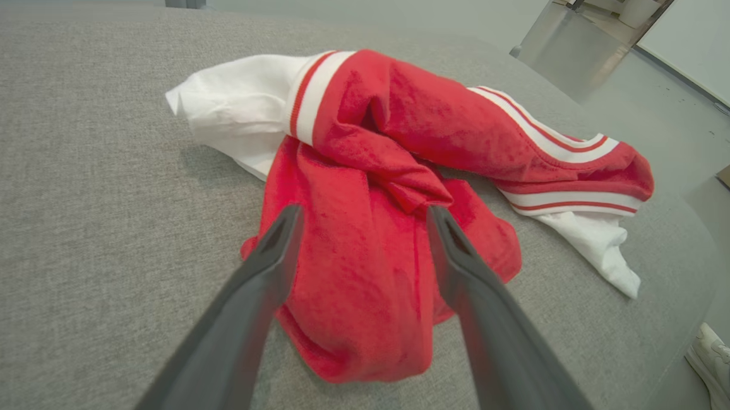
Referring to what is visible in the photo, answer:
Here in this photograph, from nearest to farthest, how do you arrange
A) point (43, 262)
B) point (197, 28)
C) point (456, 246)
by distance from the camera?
point (456, 246) < point (43, 262) < point (197, 28)

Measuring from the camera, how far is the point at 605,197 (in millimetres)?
233

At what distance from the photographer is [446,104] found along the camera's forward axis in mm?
158

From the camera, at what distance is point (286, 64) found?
0.137m

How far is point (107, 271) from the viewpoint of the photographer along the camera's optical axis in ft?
0.404

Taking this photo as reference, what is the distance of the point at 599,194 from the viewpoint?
0.759 feet

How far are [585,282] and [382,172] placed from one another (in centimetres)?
18.8

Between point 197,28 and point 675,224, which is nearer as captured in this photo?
point 197,28

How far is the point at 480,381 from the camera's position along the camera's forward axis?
0.226ft

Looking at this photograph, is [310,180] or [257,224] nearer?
[310,180]

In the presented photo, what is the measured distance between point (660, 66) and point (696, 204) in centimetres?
250.3

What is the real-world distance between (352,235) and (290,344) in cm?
5.8

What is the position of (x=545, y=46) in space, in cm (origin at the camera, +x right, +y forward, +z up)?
(129.9, 219.3, 114.1)

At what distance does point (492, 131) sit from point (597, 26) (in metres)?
4.414

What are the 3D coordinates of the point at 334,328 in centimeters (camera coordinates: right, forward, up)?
(-1.1, 10.9, -4.3)

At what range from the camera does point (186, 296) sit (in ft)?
0.423

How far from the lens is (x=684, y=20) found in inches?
104.64

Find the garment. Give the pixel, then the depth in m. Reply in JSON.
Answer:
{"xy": [394, 126], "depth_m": 0.153}
